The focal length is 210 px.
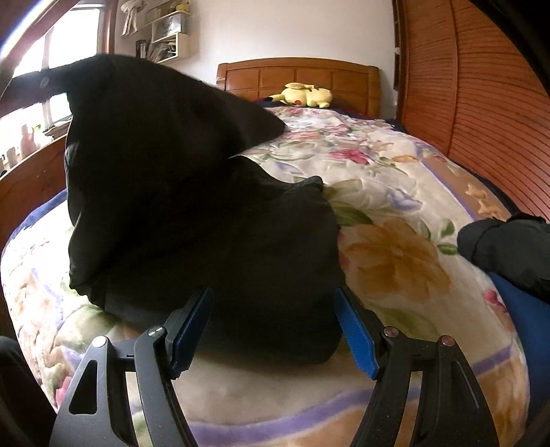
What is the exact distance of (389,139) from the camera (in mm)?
574

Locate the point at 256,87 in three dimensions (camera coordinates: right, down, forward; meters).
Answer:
(-0.146, -1.230, 1.465)

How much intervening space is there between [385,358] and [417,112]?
4.543 feet

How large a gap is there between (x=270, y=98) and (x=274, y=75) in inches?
12.54

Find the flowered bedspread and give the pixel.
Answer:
(395, 261)

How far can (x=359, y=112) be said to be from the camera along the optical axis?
1.40 meters

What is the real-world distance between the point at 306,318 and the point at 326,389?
0.173 feet

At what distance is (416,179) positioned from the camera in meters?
0.33

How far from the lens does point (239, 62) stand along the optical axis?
1379 mm

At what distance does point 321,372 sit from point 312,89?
1.68m

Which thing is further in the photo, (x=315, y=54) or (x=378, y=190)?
(x=315, y=54)

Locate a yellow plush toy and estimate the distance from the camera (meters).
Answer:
[303, 95], 1.285 meters

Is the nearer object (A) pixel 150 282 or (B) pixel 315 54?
(A) pixel 150 282

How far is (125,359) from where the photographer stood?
0.06 m

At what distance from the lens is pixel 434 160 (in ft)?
1.27

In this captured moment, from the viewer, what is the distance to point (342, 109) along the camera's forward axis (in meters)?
1.33

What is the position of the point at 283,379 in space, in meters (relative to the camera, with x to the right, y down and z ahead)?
(0.006, 0.092, 0.118)

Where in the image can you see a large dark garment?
(206, 234)

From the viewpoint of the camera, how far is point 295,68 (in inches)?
52.65

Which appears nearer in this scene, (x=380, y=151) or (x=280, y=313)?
(x=280, y=313)

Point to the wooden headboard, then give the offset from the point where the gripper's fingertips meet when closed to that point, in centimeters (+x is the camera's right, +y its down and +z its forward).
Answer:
[296, 74], offset (17.7, -133.9, 123.1)
